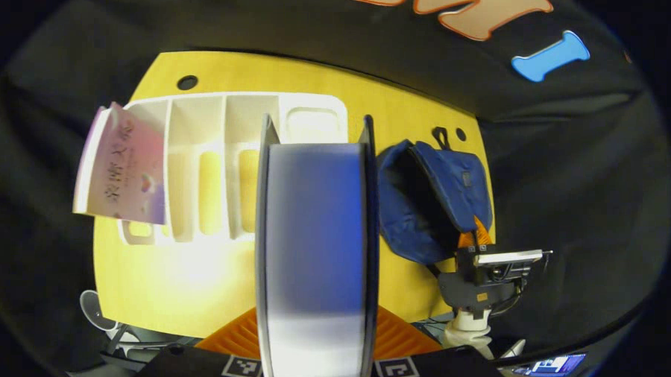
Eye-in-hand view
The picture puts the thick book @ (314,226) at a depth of eight centimetres.
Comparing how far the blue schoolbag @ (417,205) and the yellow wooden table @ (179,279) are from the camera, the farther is the blue schoolbag.
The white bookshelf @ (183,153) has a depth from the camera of thirty-eight centimetres.
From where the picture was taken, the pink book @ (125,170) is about twenty-three centimetres away.
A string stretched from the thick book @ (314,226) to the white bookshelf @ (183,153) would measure forty-two centimetres.
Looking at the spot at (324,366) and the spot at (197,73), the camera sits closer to the spot at (324,366).
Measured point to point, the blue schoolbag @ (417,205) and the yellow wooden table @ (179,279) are fifty-eight centimetres apart.
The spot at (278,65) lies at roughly fifty-four centimetres from the camera.
